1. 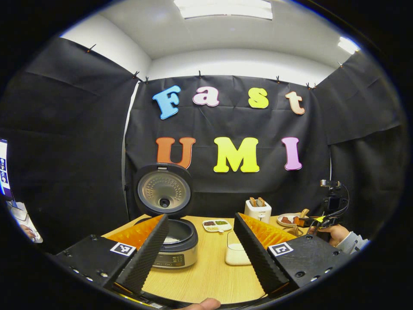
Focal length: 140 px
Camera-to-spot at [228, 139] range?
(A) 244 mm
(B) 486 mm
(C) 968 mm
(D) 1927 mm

(C) 968 mm

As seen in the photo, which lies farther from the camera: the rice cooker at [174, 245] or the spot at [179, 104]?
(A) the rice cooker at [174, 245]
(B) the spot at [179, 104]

(B) the spot at [179, 104]

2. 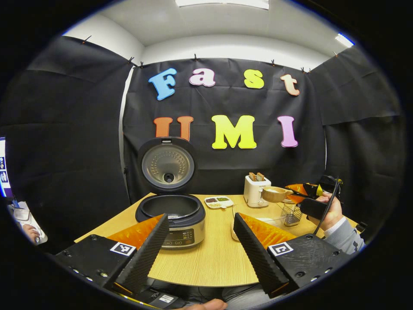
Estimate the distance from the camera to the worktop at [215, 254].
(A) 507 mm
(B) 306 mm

(B) 306 mm

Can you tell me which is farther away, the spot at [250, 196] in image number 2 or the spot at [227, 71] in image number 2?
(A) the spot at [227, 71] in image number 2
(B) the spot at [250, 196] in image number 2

(A) the spot at [227, 71] in image number 2

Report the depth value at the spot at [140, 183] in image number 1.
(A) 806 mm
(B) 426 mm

(B) 426 mm

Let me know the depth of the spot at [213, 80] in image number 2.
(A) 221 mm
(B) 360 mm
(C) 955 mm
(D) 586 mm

(C) 955 mm

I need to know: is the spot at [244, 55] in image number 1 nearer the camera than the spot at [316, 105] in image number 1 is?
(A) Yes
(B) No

(B) No

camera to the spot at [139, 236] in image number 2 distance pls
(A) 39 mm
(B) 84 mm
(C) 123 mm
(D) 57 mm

(B) 84 mm

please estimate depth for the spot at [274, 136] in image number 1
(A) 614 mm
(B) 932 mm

(B) 932 mm

